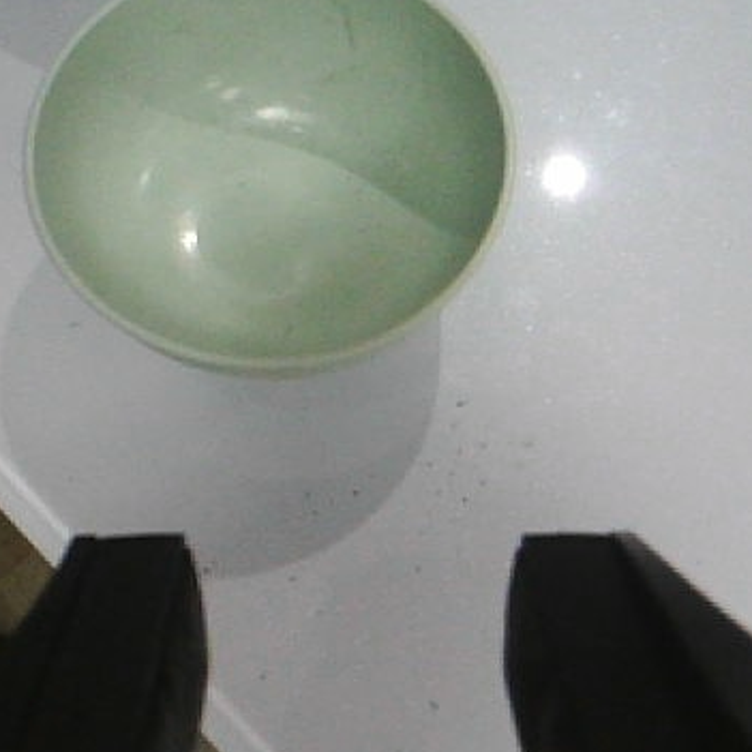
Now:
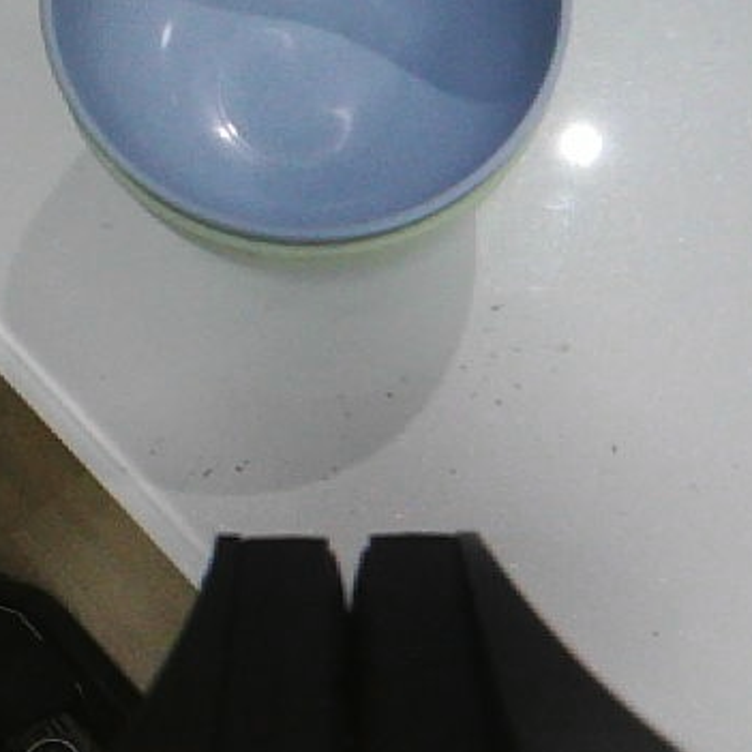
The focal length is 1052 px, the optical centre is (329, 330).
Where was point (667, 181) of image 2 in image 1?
[625, 280]
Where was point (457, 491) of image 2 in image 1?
[421, 596]
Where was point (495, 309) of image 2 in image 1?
[459, 410]
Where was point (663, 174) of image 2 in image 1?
[621, 273]
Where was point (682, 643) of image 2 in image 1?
hidden
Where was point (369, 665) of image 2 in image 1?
on the gripper
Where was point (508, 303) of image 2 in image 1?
[471, 404]
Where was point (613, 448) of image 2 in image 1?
hidden
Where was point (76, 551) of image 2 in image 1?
hidden
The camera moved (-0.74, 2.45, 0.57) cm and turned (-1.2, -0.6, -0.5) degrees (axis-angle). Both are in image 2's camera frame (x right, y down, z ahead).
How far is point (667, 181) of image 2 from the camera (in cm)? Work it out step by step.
In image 1: (625, 280)
Lens distortion: small
Corrected for the turn = (625, 280) rotated by (1.2, 0.6, 0.5) degrees = (638, 260)
Parallax in y = 260 - 181 = 79 px
Pixels from centre = 260 - 330 = -70 px
Depth = (focal length * move down - pixels from centre * move ahead) / parallax = (1052 * 2.45 - (-70) * 0.57) / 79 = (2577.4 - (-39.9)) / 79 = 2617.3 / 79 = 33.1 cm
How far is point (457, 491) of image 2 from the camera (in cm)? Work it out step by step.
In image 1: (421, 596)
Lens distortion: small
Corrected for the turn = (421, 596) rotated by (1.2, 0.6, 0.5) degrees = (429, 574)
Parallax in y = 574 - 491 = 83 px
Pixels from centre = 574 - 330 = 244 px
Depth = (focal length * move down - pixels from centre * move ahead) / parallax = (1052 * 2.45 - 244 * 0.57) / 83 = (2577.4 - 139.08) / 83 = 2438.32 / 83 = 29.4 cm
